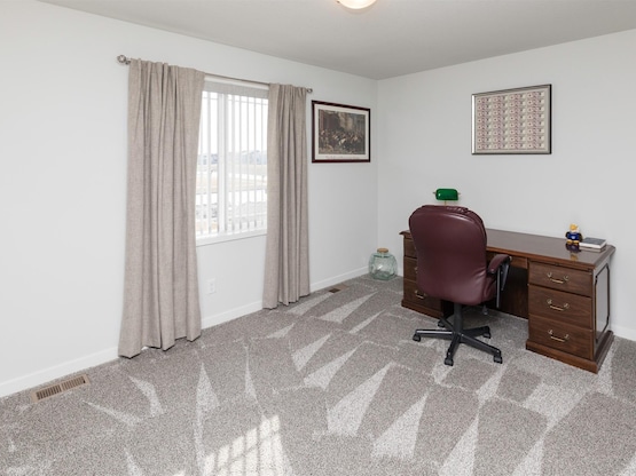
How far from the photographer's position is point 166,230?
298 centimetres

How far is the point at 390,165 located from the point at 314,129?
1097 millimetres

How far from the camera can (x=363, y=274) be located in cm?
494

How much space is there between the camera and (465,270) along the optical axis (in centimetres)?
272

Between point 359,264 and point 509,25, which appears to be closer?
point 509,25

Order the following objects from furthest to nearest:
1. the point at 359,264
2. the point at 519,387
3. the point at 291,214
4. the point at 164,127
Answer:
the point at 359,264
the point at 291,214
the point at 164,127
the point at 519,387

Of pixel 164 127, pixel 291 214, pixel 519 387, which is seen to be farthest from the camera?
pixel 291 214

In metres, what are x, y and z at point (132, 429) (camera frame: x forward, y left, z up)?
(2.14, 0.95, -0.98)

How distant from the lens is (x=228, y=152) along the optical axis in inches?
136

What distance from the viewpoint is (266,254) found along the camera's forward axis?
149 inches

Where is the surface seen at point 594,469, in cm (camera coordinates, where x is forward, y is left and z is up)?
(181, -121, -102)

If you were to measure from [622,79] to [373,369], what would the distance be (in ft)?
9.02

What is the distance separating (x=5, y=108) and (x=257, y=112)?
70.4 inches

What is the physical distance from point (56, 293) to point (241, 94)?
6.63 ft

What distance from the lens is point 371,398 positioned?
7.82 feet

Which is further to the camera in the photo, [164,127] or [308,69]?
[308,69]

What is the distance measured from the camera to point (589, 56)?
10.3 feet

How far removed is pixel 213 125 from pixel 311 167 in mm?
1121

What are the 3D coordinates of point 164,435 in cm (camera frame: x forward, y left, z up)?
(210, 77, -99)

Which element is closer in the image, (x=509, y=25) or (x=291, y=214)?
(x=509, y=25)

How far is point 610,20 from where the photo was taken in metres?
2.73

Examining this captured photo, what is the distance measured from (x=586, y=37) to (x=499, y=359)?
2484 mm

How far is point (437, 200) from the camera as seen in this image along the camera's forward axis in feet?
14.0
